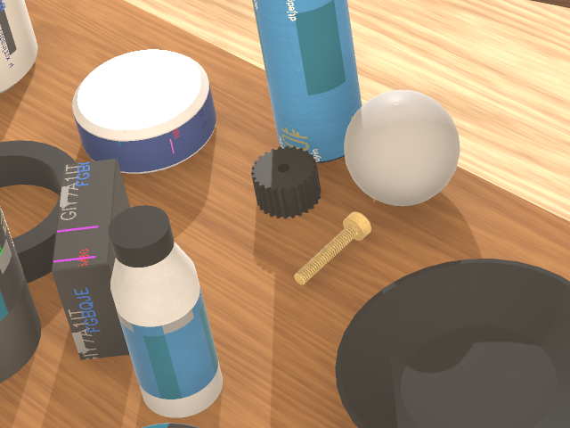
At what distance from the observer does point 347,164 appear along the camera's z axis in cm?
95.2

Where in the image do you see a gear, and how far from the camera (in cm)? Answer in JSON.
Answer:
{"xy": [286, 182], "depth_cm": 96.6}

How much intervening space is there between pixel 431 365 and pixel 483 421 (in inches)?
1.83

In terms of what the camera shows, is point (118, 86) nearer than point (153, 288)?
No

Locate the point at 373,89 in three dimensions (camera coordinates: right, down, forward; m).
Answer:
(0.112, -0.157, 2.127)

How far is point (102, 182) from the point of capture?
91.4 centimetres

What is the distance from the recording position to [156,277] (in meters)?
0.816

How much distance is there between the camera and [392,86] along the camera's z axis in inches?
83.69

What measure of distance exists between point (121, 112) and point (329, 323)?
198 mm

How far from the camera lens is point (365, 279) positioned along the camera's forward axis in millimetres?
932

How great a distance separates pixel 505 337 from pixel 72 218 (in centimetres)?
23.7

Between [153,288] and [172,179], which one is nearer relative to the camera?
[153,288]

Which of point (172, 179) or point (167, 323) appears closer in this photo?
point (167, 323)

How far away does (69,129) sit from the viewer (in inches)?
41.88

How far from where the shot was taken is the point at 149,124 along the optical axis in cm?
100.1

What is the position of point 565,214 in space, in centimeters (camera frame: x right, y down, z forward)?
(31.9, 0.1, 191.8)

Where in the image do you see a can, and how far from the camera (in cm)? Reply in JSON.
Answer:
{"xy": [145, 111], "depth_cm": 101.1}

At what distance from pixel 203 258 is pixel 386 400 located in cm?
16.1

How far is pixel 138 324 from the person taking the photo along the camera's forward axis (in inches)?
32.74
